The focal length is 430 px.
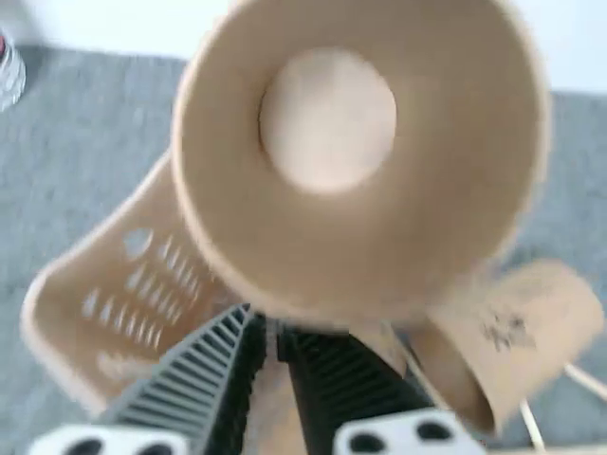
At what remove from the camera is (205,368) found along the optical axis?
9.3 centimetres

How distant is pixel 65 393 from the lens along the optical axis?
0.245 meters

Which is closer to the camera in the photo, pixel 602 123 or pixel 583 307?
pixel 583 307

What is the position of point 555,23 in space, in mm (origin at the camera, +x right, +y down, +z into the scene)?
(180, -137, 296)

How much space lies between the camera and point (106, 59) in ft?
0.994

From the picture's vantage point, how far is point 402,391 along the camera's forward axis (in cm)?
8.9

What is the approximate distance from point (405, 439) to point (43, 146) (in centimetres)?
29.3

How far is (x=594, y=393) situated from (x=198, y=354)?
27.8 centimetres

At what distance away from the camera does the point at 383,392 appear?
89 mm

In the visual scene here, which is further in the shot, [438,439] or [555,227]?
[555,227]

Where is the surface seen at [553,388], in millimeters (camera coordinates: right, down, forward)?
(158, 101, 262)

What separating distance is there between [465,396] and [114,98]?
0.962ft

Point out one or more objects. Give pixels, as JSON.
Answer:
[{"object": "paper cup", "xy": [327, 124]}]

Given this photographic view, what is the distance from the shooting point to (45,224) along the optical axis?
10.68 inches

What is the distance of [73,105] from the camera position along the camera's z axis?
294 millimetres

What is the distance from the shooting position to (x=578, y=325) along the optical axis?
21.0 cm

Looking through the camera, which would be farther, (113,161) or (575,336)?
(113,161)
